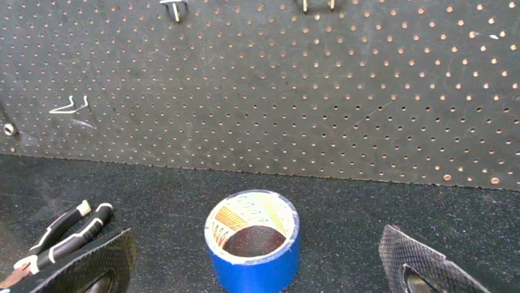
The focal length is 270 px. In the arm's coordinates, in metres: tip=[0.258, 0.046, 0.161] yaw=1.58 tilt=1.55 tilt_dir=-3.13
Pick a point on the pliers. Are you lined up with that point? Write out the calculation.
Pliers: at (75, 242)
Going straight down, the gripper lands: below the picture
Offset right in the picture ≈ -0.223 m
Offset up in the picture ≈ 0.130 m
Picture right, in the arm's axes = (cos(yaw), sin(yaw)) = (cos(1.58), sin(1.58)) = (-0.009, 1.000)
Picture up, in the arm's axes = (-sin(yaw), cos(yaw)) = (-1.000, -0.009)
Move = offset right * picture right + offset up * picture up = -0.223 * (-0.009, 1.000) + 0.130 * (-1.000, -0.009) = (-0.128, -0.224) m
Target = tip + move = (0.258, 0.046) + (-0.128, -0.224) = (0.130, -0.178) m
Distance to move = sqrt((-0.128)^2 + (-0.224)^2) = 0.258 m
Lined up (within 0.02 m)? 0.258 >= 0.02, so no
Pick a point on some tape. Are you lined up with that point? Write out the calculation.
Tape: at (253, 239)
Going straight down, the gripper lands: below the picture
Offset right in the picture ≈ -0.020 m
Offset up in the picture ≈ 0.131 m
Picture right, in the arm's axes = (cos(yaw), sin(yaw)) = (cos(1.58), sin(1.58)) = (-0.009, 1.000)
Picture up, in the arm's axes = (-sin(yaw), cos(yaw)) = (-1.000, -0.009)
Move = offset right * picture right + offset up * picture up = -0.020 * (-0.009, 1.000) + 0.131 * (-1.000, -0.009) = (-0.131, -0.021) m
Target = tip + move = (0.258, 0.046) + (-0.131, -0.021) = (0.127, 0.025) m
Distance to move = sqrt((-0.131)^2 + (-0.021)^2) = 0.133 m
Lined up (within 0.02 m)? 0.133 >= 0.02, so no
